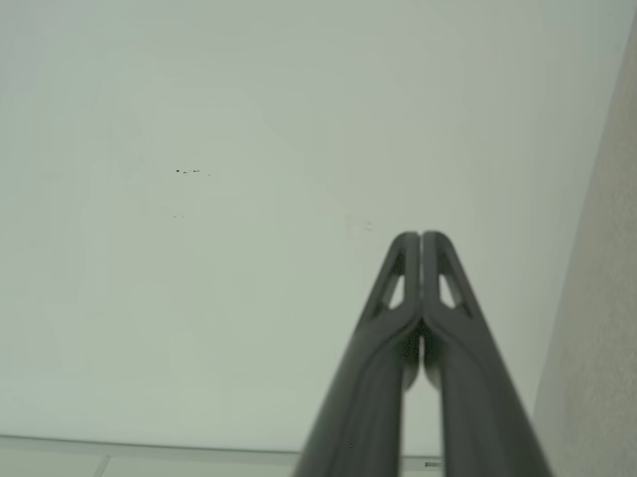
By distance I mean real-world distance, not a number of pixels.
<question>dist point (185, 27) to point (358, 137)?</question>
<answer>9.2 in.</answer>
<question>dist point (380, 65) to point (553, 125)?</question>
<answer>9.0 in.</answer>
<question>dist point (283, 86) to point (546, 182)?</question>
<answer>14.2 in.</answer>
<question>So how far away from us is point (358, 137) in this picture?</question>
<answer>24.1 in.</answer>
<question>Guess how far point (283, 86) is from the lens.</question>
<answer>23.5 in.</answer>
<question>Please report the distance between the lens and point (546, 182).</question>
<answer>23.4 in.</answer>
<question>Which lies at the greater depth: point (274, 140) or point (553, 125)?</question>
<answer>Point (274, 140).</answer>
